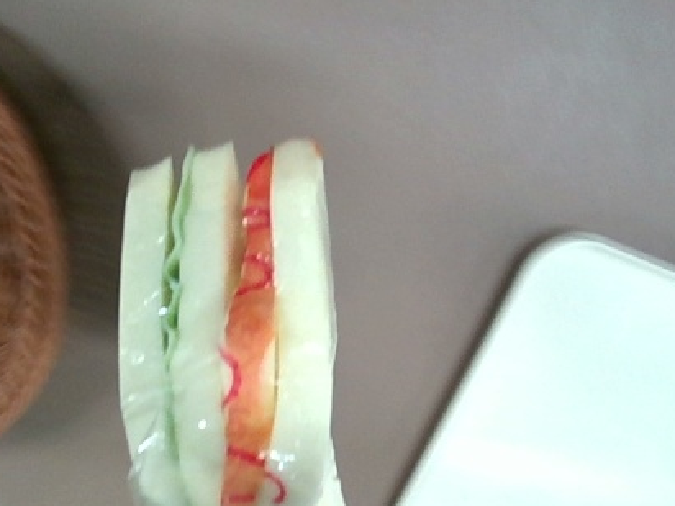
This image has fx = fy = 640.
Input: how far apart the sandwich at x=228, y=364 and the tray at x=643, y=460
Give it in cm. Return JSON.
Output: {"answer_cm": 39.8}
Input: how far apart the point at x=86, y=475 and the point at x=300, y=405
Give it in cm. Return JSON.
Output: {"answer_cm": 37.9}
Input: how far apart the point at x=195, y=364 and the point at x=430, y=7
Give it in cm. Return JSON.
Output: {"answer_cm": 28.0}
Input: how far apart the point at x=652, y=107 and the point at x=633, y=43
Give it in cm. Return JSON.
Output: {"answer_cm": 3.7}
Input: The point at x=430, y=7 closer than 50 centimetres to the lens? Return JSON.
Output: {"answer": true}
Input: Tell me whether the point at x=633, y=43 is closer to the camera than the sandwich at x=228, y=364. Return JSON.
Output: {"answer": false}
